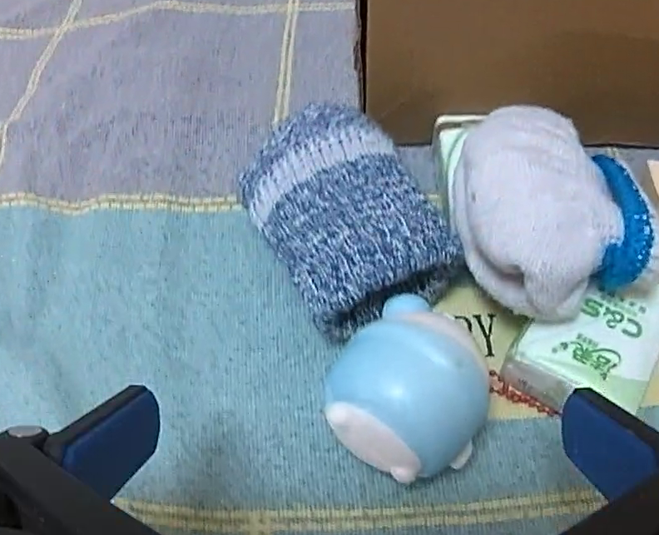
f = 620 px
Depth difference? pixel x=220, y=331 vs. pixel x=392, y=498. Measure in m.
0.036
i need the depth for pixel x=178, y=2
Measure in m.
0.334
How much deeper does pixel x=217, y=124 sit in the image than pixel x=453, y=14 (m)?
0.068
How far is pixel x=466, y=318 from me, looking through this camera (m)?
0.209
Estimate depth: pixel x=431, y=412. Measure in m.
0.151
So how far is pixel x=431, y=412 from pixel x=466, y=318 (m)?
0.064
